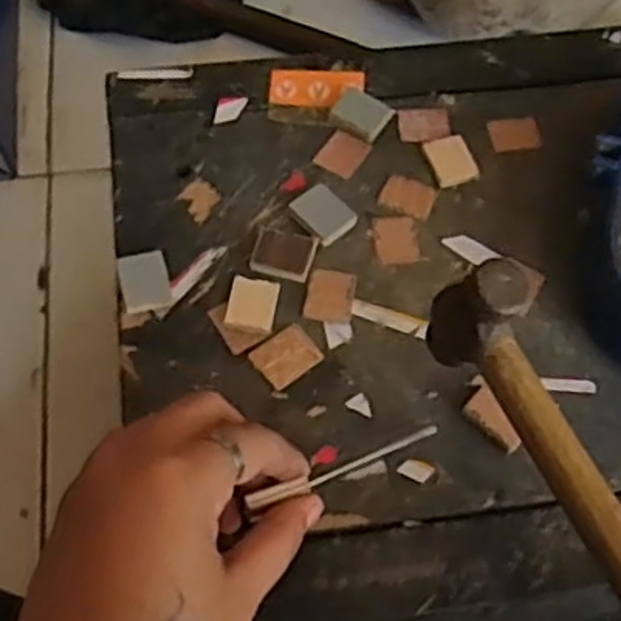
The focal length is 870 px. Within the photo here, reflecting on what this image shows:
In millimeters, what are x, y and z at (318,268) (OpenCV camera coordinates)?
(3, -18, 376)

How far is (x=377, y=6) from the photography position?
0.75 metres

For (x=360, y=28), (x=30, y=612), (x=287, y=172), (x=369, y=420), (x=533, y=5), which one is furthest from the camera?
(x=360, y=28)

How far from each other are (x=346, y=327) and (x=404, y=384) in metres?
0.04

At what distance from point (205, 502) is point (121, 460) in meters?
0.03

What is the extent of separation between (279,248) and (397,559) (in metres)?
0.14

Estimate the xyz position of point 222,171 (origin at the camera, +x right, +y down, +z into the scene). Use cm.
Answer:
(-4.1, -6.5, 40.3)

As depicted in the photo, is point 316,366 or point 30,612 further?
point 316,366

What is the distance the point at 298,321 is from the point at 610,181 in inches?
5.45

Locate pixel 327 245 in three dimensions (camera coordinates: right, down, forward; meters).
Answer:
(0.007, -0.028, 0.381)

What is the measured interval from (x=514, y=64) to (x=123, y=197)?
209 millimetres

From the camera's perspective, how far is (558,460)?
0.890ft

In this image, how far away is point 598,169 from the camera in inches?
13.95

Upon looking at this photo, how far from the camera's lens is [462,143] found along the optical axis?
0.41 meters

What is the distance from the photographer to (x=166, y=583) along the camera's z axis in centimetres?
24.6

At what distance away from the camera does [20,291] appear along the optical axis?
0.60 meters

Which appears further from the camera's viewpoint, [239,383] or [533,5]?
[533,5]

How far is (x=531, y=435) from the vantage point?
10.86 inches

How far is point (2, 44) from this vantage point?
69.7cm

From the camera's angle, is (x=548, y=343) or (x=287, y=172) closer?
(x=548, y=343)

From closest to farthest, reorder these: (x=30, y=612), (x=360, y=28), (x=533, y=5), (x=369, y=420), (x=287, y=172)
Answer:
(x=30, y=612) → (x=369, y=420) → (x=287, y=172) → (x=533, y=5) → (x=360, y=28)

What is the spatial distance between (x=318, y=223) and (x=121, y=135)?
0.11 metres

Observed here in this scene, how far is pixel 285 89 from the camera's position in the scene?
42.6cm
